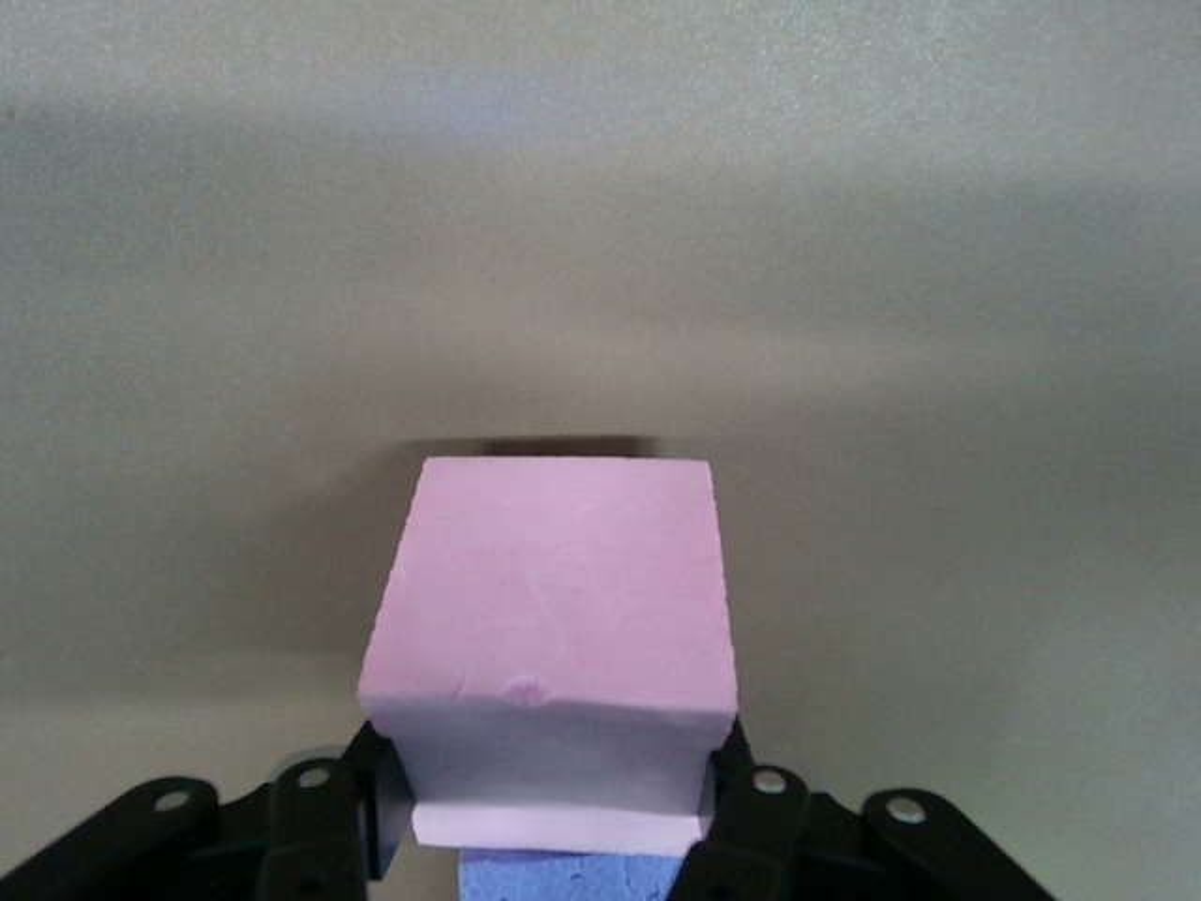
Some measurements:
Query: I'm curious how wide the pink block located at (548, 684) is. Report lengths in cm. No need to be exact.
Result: 6 cm
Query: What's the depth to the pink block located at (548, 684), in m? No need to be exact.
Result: About 0.12 m.
